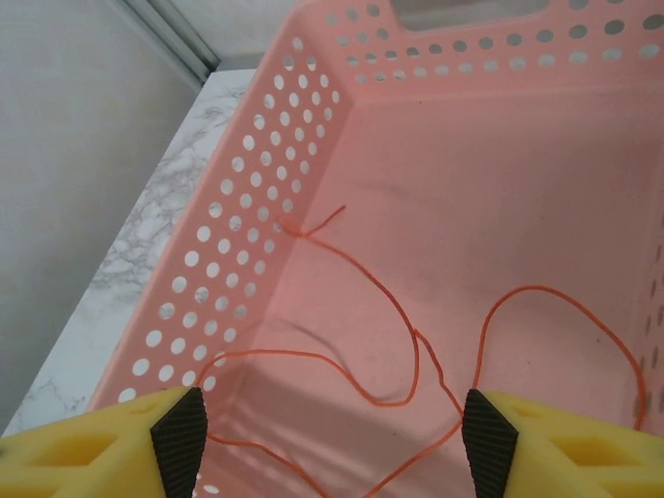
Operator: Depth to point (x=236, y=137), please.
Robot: roughly 23.1 centimetres
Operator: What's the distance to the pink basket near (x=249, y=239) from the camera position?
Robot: roughly 24.6 centimetres
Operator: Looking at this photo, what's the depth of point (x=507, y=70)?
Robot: roughly 22.5 centimetres
